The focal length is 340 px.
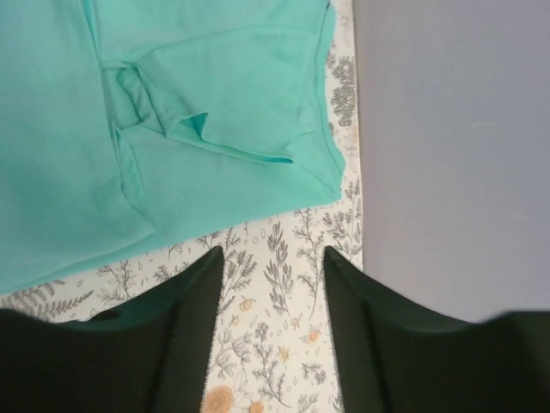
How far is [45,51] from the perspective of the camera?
0.763ft

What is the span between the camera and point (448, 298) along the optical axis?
391mm

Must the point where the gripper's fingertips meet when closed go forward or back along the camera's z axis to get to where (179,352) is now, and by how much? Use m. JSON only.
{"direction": "back", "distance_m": 0.069}

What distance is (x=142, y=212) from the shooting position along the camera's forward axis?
0.28 meters

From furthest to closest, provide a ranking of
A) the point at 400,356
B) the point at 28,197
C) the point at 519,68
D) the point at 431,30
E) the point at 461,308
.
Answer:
the point at 461,308
the point at 431,30
the point at 519,68
the point at 28,197
the point at 400,356

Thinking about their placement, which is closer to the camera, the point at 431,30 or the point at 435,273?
the point at 431,30

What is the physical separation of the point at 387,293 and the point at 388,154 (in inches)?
14.16

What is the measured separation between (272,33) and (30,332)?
35.5 cm

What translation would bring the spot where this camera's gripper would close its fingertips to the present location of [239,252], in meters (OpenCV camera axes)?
(-0.035, 0.024, 0.194)

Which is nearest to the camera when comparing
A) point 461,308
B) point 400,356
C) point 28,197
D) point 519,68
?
point 400,356

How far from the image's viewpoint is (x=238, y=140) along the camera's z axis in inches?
12.87

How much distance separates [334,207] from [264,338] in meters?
0.17

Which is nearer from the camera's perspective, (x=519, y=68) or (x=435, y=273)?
(x=519, y=68)

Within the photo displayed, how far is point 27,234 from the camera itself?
0.24 metres

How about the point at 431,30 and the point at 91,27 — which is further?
the point at 431,30

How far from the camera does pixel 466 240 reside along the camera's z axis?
36.1 centimetres

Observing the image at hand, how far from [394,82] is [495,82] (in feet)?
0.36

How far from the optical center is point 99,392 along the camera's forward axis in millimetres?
51

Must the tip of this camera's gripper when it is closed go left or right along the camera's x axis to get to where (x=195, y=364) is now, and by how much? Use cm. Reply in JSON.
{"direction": "left", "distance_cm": 2.2}

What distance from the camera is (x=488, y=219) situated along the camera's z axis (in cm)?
33.9

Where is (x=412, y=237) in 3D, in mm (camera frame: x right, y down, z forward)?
(168, 34, 415)

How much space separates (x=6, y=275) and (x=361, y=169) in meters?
0.39

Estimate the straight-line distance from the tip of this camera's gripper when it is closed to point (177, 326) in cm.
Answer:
7.4

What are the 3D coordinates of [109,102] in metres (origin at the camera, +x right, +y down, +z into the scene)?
(-0.128, -0.083, 0.259)

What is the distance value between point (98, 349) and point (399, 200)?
0.42 metres

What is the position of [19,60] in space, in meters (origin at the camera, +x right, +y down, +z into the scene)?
(-0.172, -0.101, 0.225)

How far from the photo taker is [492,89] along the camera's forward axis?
31.4 centimetres
